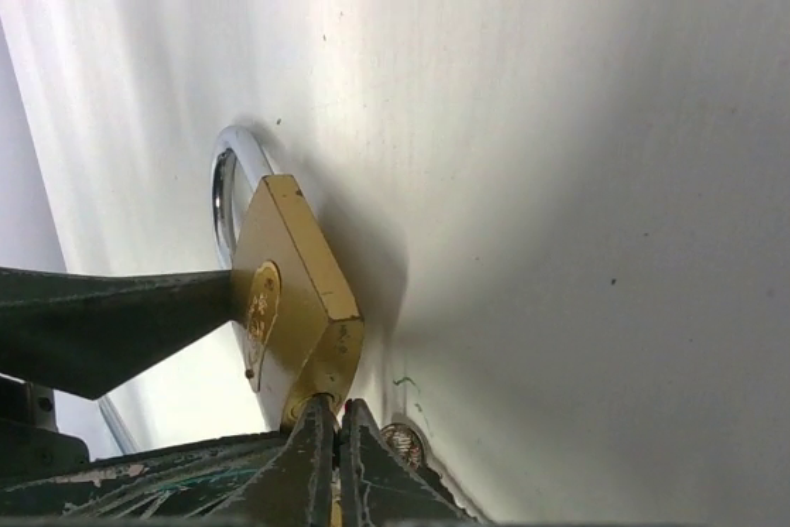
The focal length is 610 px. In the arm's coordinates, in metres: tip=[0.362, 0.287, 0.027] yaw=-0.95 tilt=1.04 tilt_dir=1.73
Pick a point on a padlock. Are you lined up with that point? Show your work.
Padlock: pixel (300, 324)
Where the gripper would land if lowered vertically: (396, 387)
Gap right in the picture ≈ -0.009 m
Gap up in the picture ≈ 0.021 m
Picture right, in the arm's axes = (cos(yaw), sin(yaw)) = (cos(-0.95), sin(-0.95)) = (0.582, -0.813)
Picture up, in the arm's axes = (-sin(yaw), cos(yaw)) = (0.813, 0.582)
Move = gap right · picture right + gap up · picture up = -0.009 · (0.582, -0.813) + 0.021 · (0.813, 0.582) = (0.012, 0.020) m
New position = tip + move = (0.362, 0.287) + (0.012, 0.020) = (0.374, 0.307) m
Length of the move = √(0.012² + 0.020²) = 0.023 m
Lined up (within 0.02 m)? 0.023 ≥ 0.02, so no
